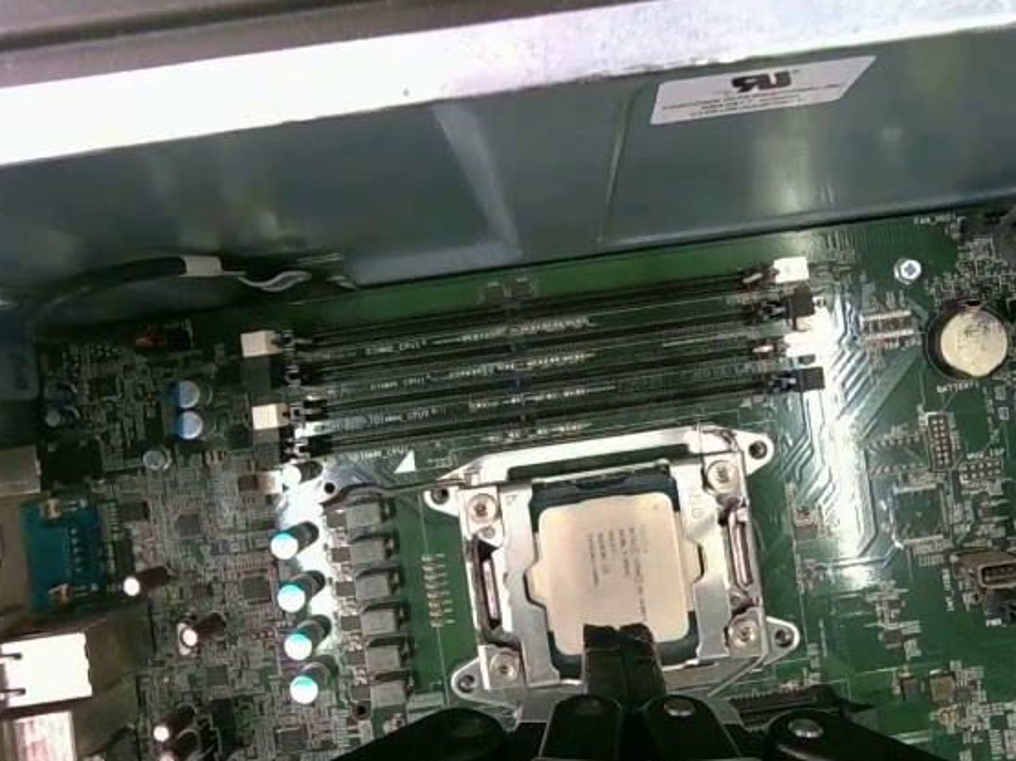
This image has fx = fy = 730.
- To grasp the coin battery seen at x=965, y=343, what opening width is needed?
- ~2.5 cm
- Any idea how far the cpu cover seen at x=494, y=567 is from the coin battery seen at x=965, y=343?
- ~15.1 cm
